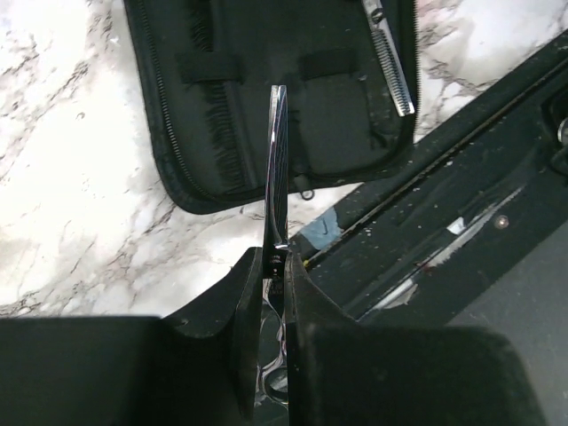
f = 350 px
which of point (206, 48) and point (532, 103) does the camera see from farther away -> Point (532, 103)
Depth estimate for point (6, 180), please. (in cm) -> 21.5 cm
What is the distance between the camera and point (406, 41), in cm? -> 24.7 cm
